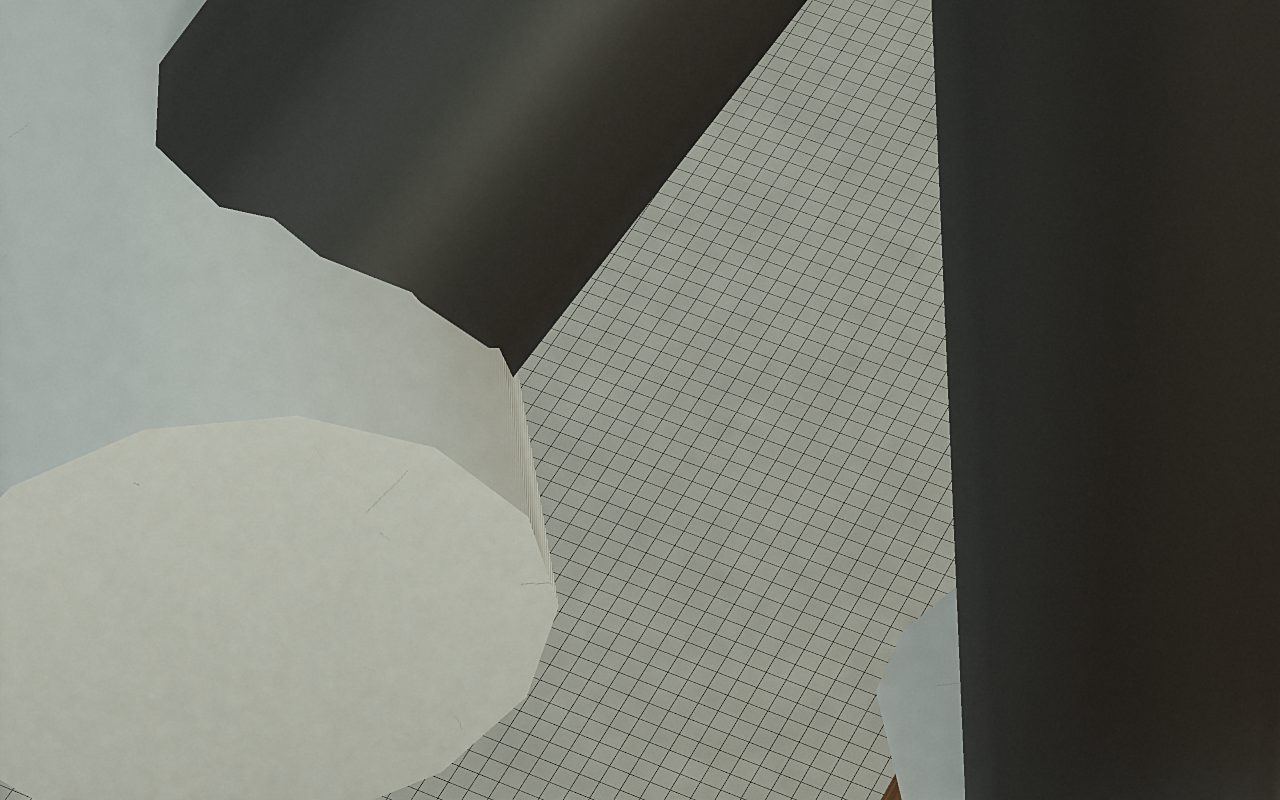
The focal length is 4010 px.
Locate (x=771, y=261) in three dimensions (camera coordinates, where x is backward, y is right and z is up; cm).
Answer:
(-210.5, 6.9, 7.3)

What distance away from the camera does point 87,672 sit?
23.76 inches

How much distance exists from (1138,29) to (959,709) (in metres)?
0.263

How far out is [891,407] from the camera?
6.675ft

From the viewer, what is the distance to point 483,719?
2.053 feet

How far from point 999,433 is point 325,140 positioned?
217 millimetres

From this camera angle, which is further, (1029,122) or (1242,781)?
(1242,781)

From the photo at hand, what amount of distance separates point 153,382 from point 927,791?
37.1cm

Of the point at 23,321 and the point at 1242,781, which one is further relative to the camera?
the point at 1242,781

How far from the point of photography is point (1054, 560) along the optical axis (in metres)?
0.787

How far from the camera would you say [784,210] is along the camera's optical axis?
213.1 cm

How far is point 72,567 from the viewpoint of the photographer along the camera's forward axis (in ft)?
1.922

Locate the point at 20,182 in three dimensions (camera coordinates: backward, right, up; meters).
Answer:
(-0.611, -0.094, 0.033)

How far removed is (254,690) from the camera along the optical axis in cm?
61.2

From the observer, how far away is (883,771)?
187.6 centimetres

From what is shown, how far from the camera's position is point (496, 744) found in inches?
74.16

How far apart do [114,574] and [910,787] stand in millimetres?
363

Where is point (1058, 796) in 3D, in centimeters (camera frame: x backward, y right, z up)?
(-84.5, 8.8, -8.3)

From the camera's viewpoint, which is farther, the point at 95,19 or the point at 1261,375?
the point at 1261,375

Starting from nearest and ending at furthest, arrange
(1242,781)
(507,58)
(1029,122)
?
(507,58) < (1029,122) < (1242,781)

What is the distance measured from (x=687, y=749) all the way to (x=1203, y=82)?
3.994 feet

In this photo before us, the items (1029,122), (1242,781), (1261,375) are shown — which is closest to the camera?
(1029,122)

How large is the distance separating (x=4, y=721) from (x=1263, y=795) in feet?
1.112
